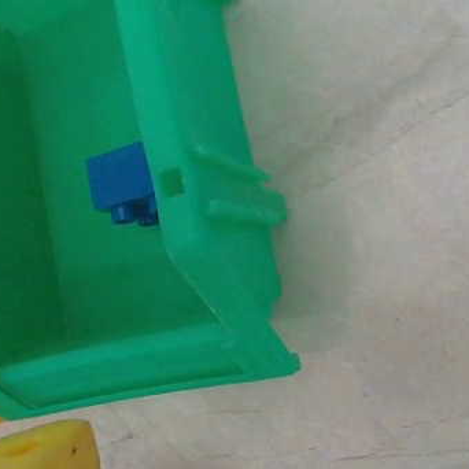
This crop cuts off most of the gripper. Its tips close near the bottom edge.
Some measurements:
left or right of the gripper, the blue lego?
Left.
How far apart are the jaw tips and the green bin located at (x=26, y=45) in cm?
22.9 cm.
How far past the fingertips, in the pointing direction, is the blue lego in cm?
11.0 cm.
